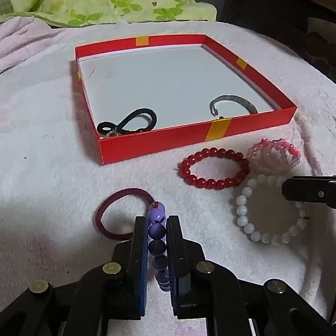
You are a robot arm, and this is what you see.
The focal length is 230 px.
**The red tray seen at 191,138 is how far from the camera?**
240 mm

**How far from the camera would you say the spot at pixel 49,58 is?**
395 mm

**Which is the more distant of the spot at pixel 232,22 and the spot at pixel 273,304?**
the spot at pixel 232,22

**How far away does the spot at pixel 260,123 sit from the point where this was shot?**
267 mm

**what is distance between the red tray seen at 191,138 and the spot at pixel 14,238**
197 mm

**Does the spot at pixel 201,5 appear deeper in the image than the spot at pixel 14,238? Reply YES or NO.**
YES

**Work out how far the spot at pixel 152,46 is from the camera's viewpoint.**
402 mm

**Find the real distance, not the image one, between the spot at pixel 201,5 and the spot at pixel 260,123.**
632 mm

